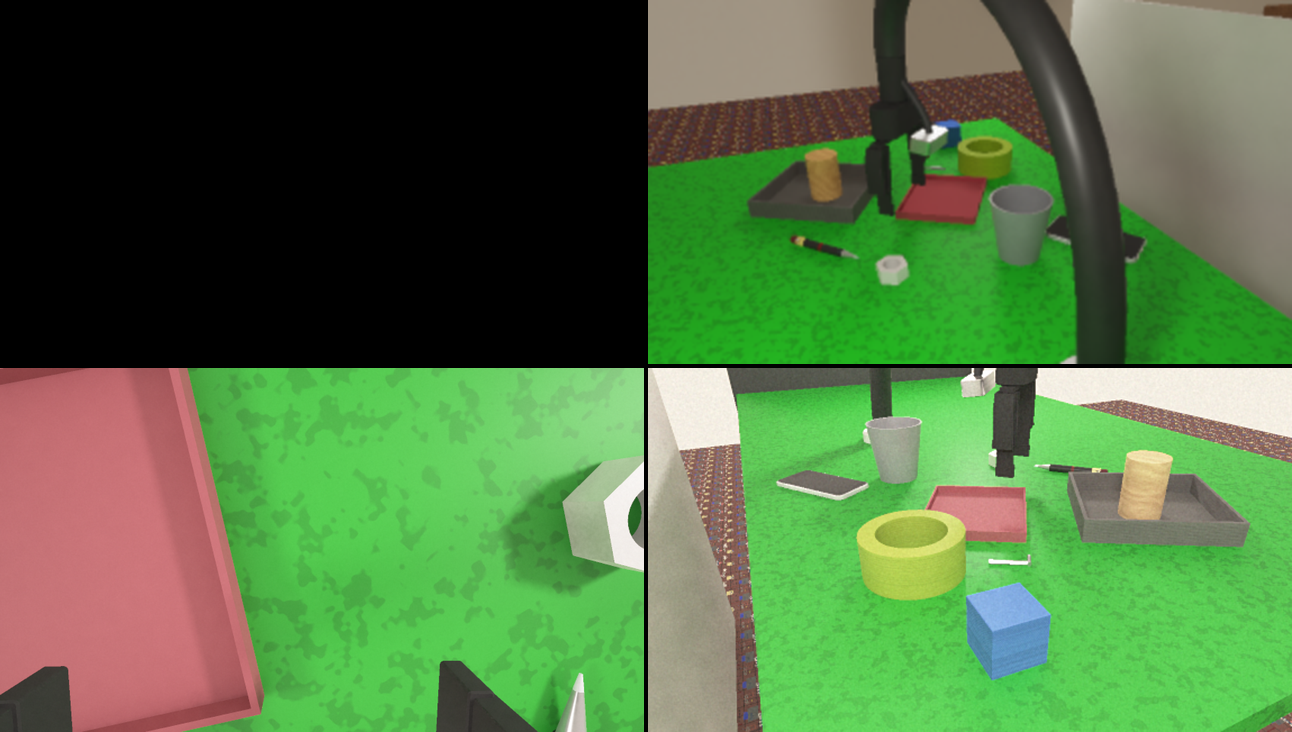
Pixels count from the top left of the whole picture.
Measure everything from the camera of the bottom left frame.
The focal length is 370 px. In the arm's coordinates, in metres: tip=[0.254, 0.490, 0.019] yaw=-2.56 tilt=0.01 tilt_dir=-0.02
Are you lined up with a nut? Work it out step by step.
Nut: pixel (607, 515)
Spot straight below the gripper: (273, 647)
Gap right in the image ≈ 0.116 m
Gap up in the image ≈ 0.055 m
Image right, in the arm's axes = (cos(yaw), sin(yaw)) = (cos(-2.56), sin(-2.56)) = (-0.836, -0.549)
Image up, in the arm's axes = (-sin(yaw), cos(yaw)) = (0.549, -0.836)
Move = gap right × image right + gap up × image up = 0.116 × (-0.836, -0.549) + 0.055 × (0.549, -0.836) = (-0.067, -0.110) m
Target = tip + move = (0.254, 0.490) + (-0.067, -0.110) = (0.187, 0.380) m
Length of the move = √((-0.067)² + (-0.110)²) = 0.129 m
Lined up (within 0.02 m)? 0.129 ≥ 0.02, so no
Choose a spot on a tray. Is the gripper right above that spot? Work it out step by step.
Tray: pixel (118, 552)
Spot straight below the gripper: (273, 647)
Gap right in the image ≈ -0.056 m
Gap up in the image ≈ 0.038 m
Image right, in the arm's axes = (cos(yaw), sin(yaw)) = (cos(-2.56), sin(-2.56)) = (-0.836, -0.549)
Image up, in the arm's axes = (-sin(yaw), cos(yaw)) = (0.549, -0.836)
Move = gap right × image right + gap up × image up = -0.056 × (-0.836, -0.549) + 0.038 × (0.549, -0.836) = (0.068, -0.001) m
Target = tip + move = (0.254, 0.490) + (0.068, -0.001) = (0.322, 0.489) m
Length of the move = √(0.068² + (-0.001)²) = 0.068 m
Lined up (within 0.02 m)? 0.068 ≥ 0.02, so no
